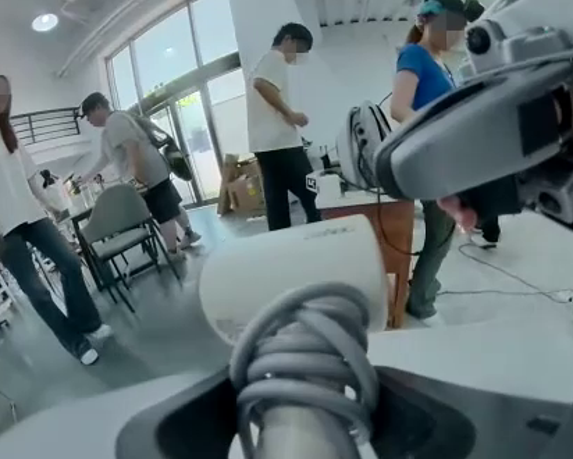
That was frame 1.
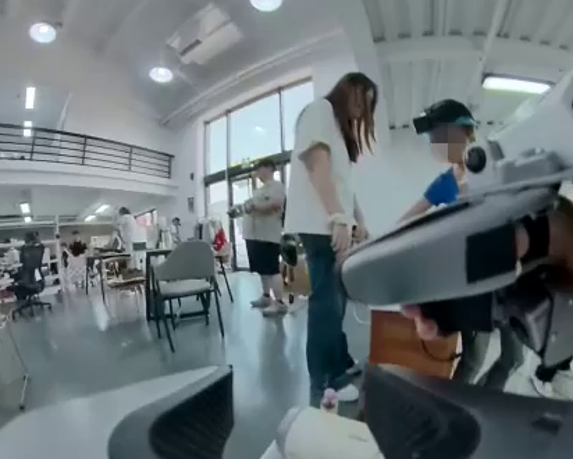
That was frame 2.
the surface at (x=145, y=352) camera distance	125.5 cm
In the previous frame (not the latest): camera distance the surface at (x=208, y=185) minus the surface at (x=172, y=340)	342.3 cm
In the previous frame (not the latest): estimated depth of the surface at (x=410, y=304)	102.8 cm
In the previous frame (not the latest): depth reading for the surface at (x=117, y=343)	94.9 cm
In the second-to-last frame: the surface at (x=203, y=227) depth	280.0 cm
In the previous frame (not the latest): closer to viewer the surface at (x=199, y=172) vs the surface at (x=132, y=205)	the surface at (x=132, y=205)
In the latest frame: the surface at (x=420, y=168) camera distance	298.5 cm
